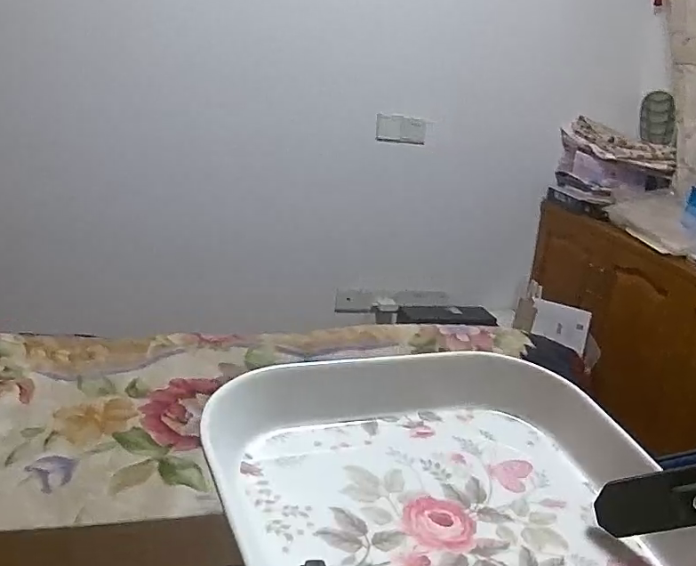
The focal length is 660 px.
What depth would a depth sensor at the camera report for the spot at pixel (671, 75)?

2.28 meters.

How far would I have to move to get from the spot at pixel (124, 501) to the spot at pixel (671, 75) in a straight line?

2.41 meters.

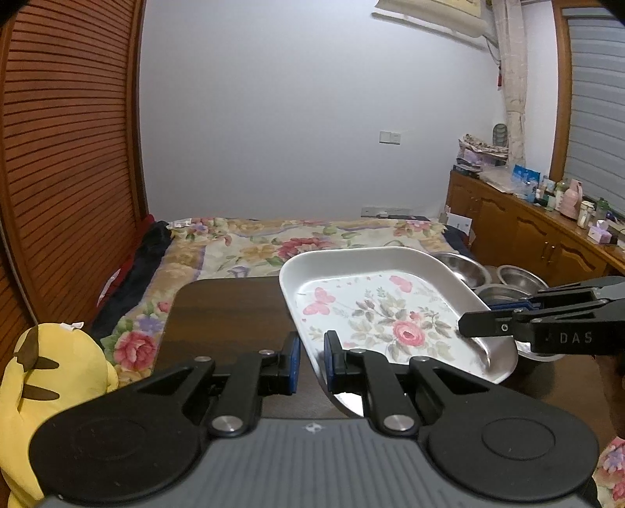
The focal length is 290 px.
What depth would a depth sensor at the camera report for the spot at pixel (505, 201)?

1.59 meters.

How far would I have to move to get from the spot at pixel (505, 201) to the spot at pixel (179, 152) in a straight line?

2.31 meters.

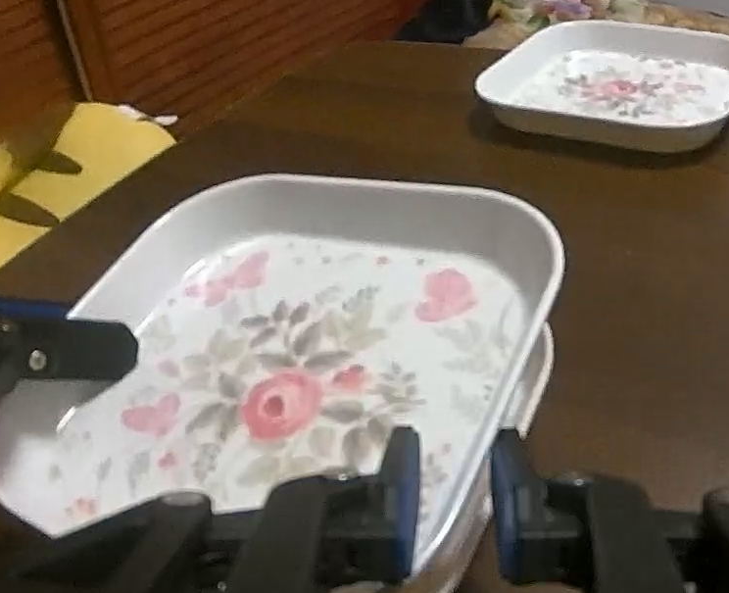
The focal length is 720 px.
What depth would a depth sensor at the camera report for the spot at pixel (117, 71)?

0.87 meters.

How far would I have to move to get from the spot at pixel (309, 142) to the spot at pixel (308, 347) in a straight line?

0.26 meters.

